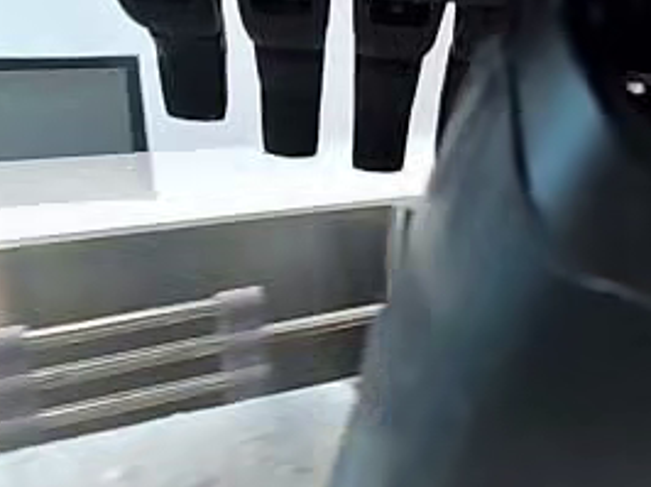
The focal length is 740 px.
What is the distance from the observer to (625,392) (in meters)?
0.06

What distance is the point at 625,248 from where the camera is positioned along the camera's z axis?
0.05 meters

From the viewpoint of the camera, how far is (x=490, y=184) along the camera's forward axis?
0.05m

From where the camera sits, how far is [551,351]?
0.179ft

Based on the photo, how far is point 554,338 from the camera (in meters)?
0.05

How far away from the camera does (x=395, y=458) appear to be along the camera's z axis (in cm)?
7.1

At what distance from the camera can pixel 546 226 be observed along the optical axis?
5.0 centimetres

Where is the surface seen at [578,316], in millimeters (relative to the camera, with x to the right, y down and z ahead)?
(18, 5, 52)

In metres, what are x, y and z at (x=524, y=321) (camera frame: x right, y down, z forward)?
(0.015, 0.006, 0.054)

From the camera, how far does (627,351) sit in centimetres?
5.2

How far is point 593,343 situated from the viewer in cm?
5.3
